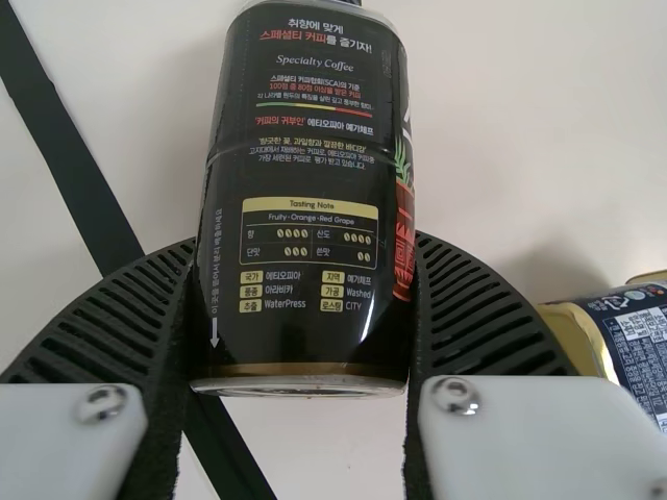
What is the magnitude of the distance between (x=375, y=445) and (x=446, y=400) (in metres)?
0.129

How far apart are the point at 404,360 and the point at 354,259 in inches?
1.05

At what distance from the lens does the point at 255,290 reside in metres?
0.088

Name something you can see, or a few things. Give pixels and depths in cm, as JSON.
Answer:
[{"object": "dark coffee bottle", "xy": [307, 156], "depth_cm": 9.4}]

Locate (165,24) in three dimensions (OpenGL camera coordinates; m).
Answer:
(-0.086, 0.114, -0.205)

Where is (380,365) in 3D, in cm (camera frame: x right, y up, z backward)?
(1.0, -2.5, -9.0)

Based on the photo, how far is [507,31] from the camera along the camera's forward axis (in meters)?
0.214

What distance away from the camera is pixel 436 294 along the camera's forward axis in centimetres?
9.5

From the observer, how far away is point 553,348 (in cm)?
7.7

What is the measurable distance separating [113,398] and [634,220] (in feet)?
0.743

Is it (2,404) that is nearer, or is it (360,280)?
(2,404)

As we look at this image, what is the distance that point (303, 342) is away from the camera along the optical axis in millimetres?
85

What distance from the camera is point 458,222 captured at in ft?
0.639

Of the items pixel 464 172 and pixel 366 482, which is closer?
pixel 366 482

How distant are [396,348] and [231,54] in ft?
0.279

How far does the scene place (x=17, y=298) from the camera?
0.578 feet

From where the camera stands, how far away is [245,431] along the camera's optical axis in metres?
0.172

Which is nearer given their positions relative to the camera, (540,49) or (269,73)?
(269,73)
